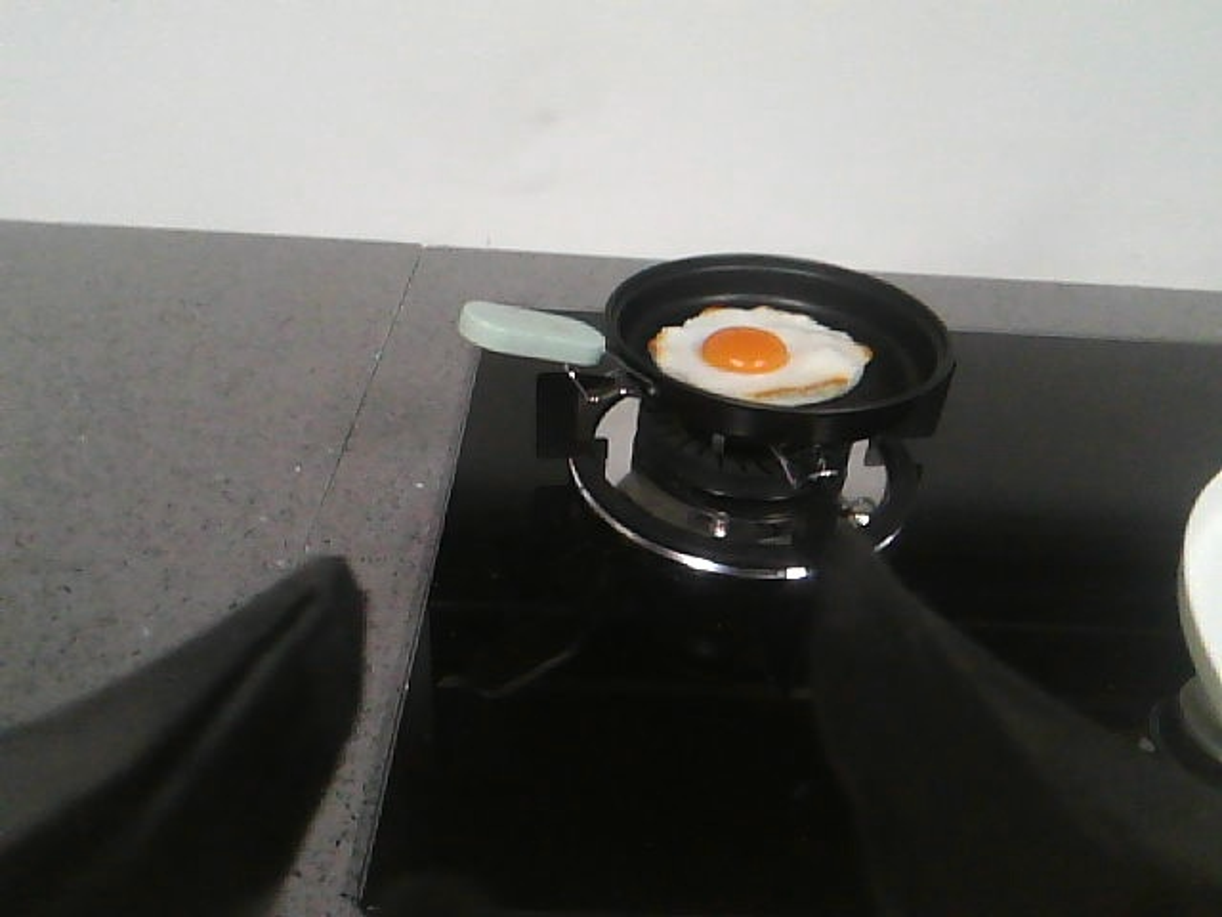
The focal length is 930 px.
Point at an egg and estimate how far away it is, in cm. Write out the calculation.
Pixel: (766, 354)
Edge pixels: (657, 333), (860, 374)
Size in pixels = √((860 - 657)² + (374 - 333)²) = 207 px
Actual size ≈ 9.9 cm
Distance = focal length · actual size / size in pixels = 930 · 9.9 / 207 = 44.5 cm
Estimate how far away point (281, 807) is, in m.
0.09
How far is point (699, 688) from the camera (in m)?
0.37
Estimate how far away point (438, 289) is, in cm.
65.1
